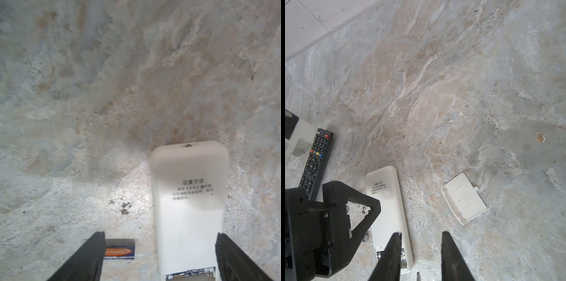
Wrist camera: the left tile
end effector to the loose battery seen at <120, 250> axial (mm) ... 22
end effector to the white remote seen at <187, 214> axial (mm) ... 22
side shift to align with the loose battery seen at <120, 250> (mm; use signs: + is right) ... -34
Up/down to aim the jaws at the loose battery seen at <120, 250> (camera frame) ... down
